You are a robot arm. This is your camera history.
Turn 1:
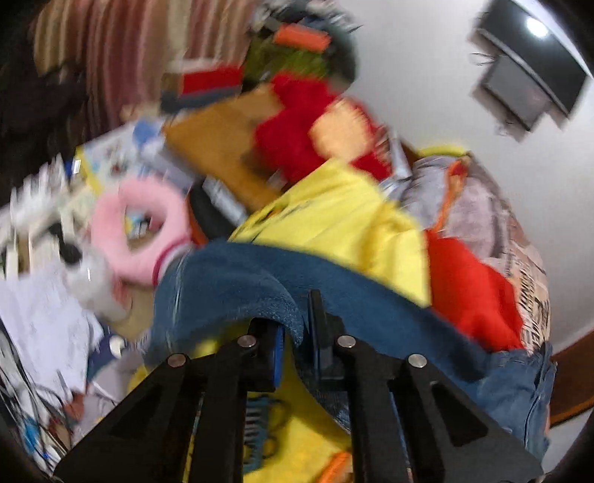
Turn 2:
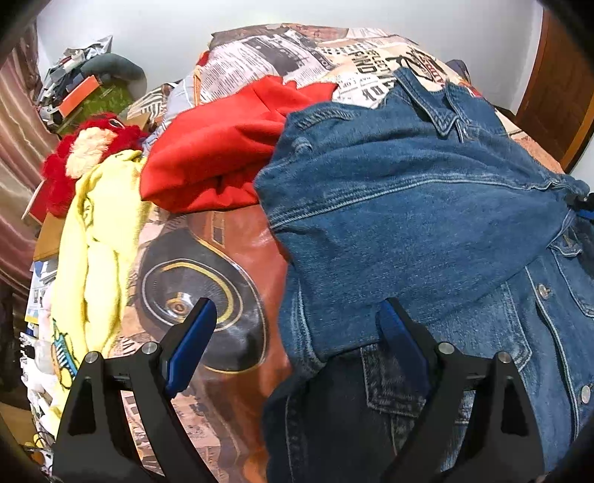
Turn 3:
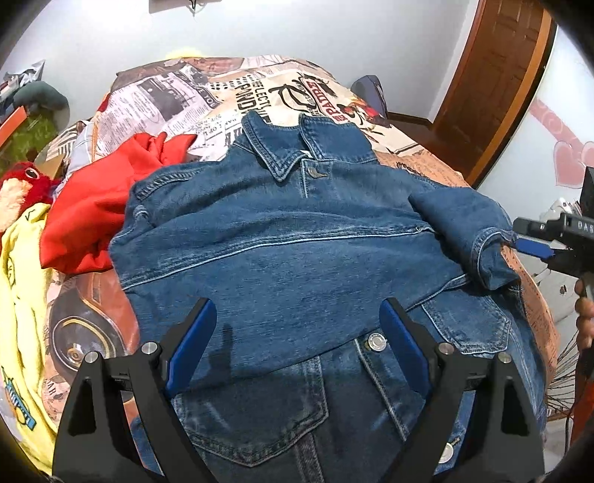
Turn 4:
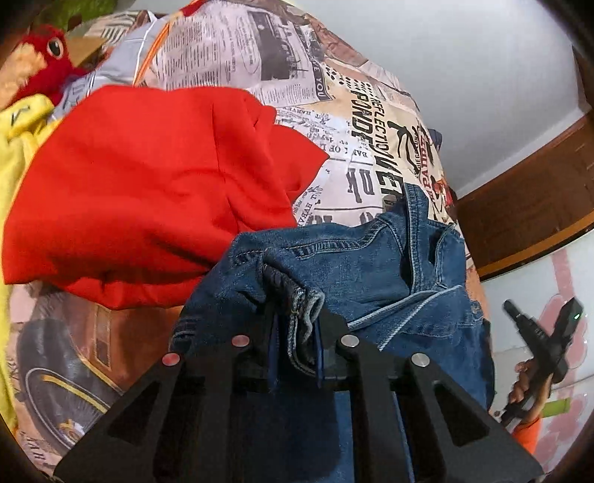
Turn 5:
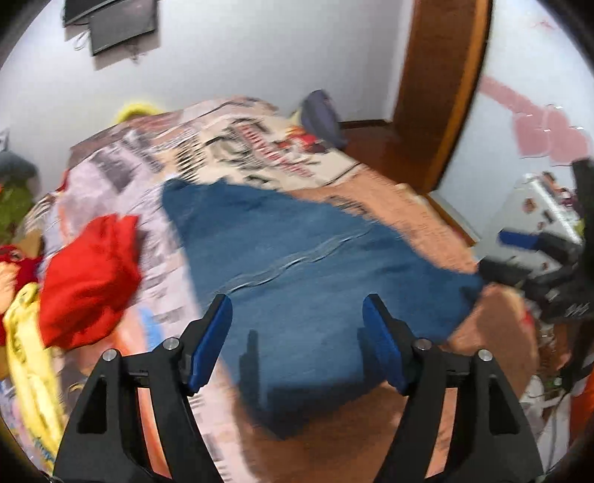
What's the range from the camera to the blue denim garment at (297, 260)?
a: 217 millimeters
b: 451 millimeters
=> a: 217 millimeters
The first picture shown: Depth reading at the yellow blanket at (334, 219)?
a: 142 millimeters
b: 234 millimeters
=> b: 234 millimeters
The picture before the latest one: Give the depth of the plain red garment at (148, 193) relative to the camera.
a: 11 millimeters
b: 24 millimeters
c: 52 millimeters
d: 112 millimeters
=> d: 112 millimeters
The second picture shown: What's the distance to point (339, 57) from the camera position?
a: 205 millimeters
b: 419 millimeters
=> b: 419 millimeters
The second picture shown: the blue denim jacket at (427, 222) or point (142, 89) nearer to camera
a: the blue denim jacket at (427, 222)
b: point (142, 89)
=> a: the blue denim jacket at (427, 222)
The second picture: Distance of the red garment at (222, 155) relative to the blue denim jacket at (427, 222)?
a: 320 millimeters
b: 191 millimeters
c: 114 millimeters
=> b: 191 millimeters
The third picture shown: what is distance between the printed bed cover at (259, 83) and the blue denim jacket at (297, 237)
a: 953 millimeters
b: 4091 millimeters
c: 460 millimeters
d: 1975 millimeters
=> c: 460 millimeters
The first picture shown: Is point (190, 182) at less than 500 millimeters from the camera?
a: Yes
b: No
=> a: Yes
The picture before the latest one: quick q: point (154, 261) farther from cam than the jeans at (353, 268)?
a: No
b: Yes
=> a: No
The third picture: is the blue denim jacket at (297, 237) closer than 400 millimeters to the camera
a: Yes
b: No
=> a: Yes
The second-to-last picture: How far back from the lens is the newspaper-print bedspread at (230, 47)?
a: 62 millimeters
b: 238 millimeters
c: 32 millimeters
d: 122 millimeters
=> b: 238 millimeters
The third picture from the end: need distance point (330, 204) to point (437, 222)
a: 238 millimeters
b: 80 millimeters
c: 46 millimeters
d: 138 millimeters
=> d: 138 millimeters
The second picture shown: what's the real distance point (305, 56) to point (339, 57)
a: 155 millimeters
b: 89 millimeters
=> b: 89 millimeters
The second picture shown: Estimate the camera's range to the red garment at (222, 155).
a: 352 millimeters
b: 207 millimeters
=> b: 207 millimeters
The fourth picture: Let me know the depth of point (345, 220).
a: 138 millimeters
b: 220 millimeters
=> b: 220 millimeters
